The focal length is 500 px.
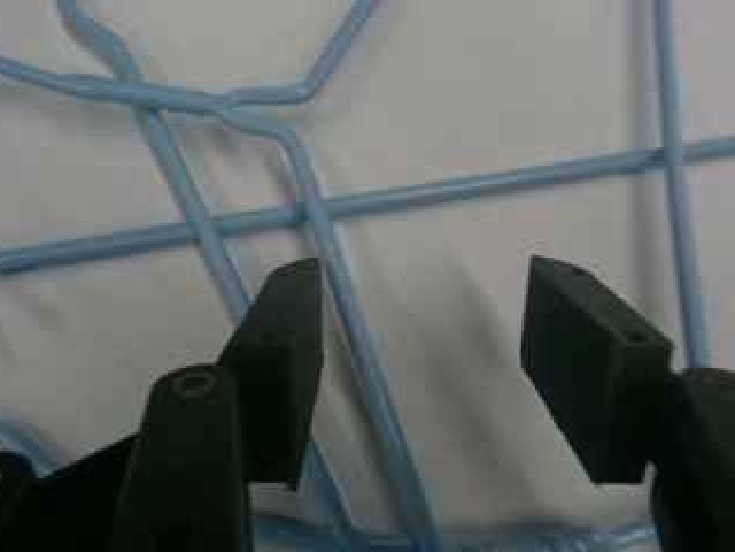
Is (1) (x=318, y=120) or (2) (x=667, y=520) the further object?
(1) (x=318, y=120)

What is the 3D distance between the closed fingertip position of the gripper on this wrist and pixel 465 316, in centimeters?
1.4

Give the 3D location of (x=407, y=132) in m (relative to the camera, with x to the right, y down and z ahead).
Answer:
(0.010, -0.037, 0.129)

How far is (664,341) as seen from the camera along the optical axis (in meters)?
0.068

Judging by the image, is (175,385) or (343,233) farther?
(343,233)

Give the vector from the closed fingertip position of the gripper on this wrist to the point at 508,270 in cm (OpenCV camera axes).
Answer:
(2.4, -1.0, 1.1)

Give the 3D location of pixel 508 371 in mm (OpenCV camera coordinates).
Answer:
(33, 23, 117)

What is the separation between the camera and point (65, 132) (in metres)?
0.123

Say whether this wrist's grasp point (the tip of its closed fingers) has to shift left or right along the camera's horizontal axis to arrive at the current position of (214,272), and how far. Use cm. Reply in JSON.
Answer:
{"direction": "left", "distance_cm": 4.7}

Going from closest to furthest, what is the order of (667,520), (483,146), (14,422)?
1. (667,520)
2. (14,422)
3. (483,146)

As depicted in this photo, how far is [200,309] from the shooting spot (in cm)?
11.6

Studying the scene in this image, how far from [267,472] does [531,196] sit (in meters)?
0.093

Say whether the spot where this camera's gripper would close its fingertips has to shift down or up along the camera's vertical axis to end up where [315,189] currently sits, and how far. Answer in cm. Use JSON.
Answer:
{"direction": "up", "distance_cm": 3.0}

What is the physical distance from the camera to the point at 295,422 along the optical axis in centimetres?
7.1

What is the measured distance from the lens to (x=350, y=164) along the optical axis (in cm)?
12.6

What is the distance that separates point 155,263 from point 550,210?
3.86 inches

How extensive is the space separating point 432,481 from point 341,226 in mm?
63

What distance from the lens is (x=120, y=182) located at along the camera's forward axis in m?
0.121

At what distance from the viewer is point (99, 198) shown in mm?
120

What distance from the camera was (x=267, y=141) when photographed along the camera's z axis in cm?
12.6

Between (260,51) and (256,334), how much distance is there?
92 millimetres

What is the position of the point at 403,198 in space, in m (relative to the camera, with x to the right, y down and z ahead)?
(0.009, -0.019, 0.123)

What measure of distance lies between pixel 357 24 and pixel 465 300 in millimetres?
79

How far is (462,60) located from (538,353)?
86 millimetres

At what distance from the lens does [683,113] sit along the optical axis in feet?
0.446

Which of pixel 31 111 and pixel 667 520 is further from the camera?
pixel 31 111

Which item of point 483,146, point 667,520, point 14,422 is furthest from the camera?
point 483,146
